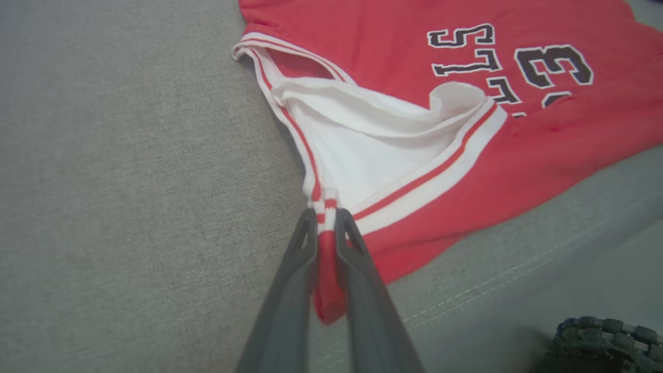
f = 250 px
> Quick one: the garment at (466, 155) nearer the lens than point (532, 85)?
yes
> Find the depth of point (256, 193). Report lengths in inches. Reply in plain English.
In camera coordinates, point (256, 193) has a depth of 5.7 inches.
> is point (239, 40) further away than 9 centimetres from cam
yes
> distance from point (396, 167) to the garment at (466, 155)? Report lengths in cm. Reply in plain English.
Between point (396, 167) and the garment at (466, 155), the distance is 4.0 centimetres.
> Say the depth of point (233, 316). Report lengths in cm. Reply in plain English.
Relative to the camera, point (233, 316) sits at a depth of 12.3 centimetres.
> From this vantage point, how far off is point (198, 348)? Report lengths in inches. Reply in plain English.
From where the picture was taken, point (198, 348) is about 4.5 inches away.
